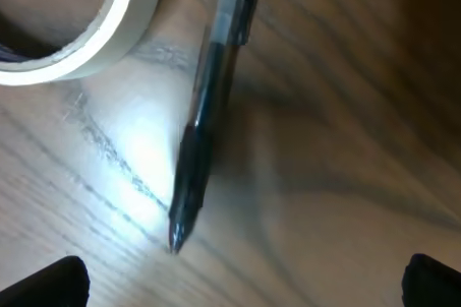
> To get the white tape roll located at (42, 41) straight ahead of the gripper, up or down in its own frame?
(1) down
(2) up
2
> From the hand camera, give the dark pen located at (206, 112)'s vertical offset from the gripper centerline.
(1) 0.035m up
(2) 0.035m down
1
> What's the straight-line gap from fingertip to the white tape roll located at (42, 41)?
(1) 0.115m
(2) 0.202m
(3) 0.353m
1
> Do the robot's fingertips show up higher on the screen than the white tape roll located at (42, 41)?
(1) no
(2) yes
1
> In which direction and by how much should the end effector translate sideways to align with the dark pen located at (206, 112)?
0.014m left
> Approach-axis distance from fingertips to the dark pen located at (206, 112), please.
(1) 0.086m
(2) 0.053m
2
